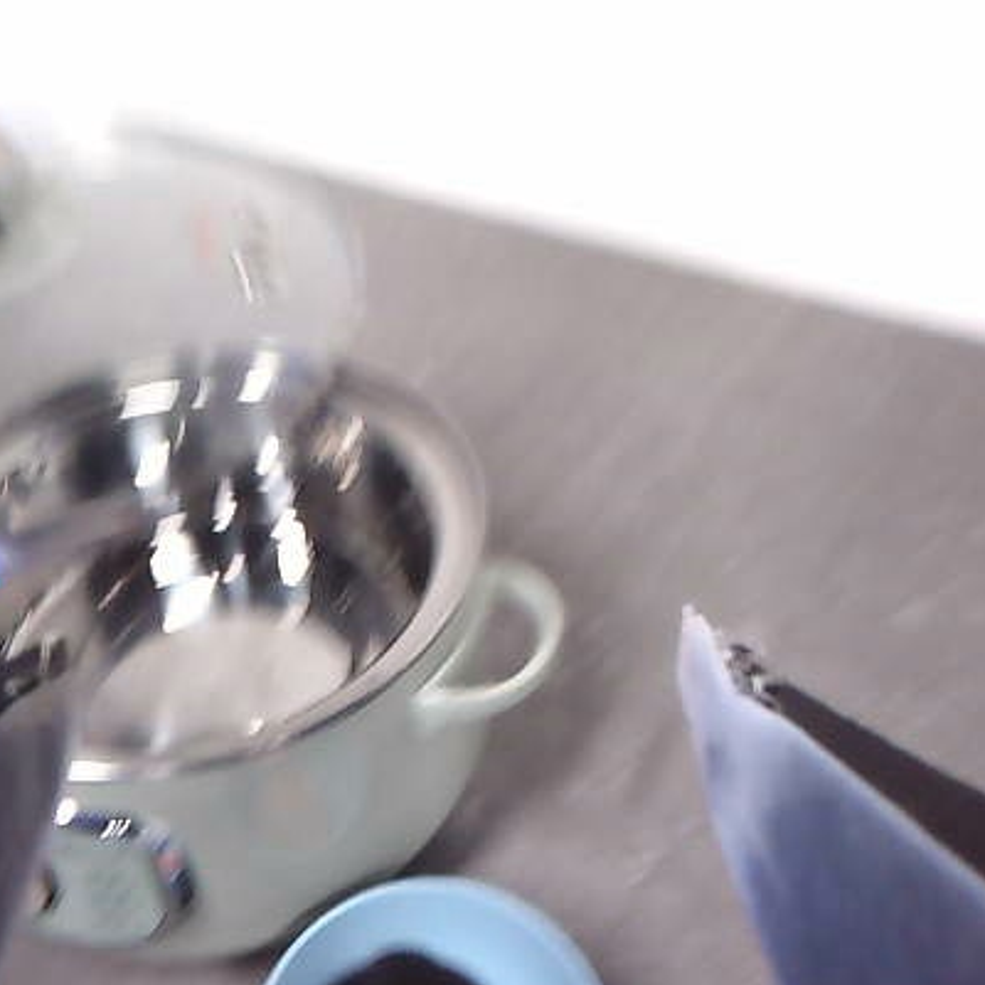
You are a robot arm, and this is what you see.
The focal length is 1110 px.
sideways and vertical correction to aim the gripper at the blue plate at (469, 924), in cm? right 3.1 cm, down 23.5 cm
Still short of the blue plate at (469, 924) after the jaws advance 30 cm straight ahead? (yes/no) no
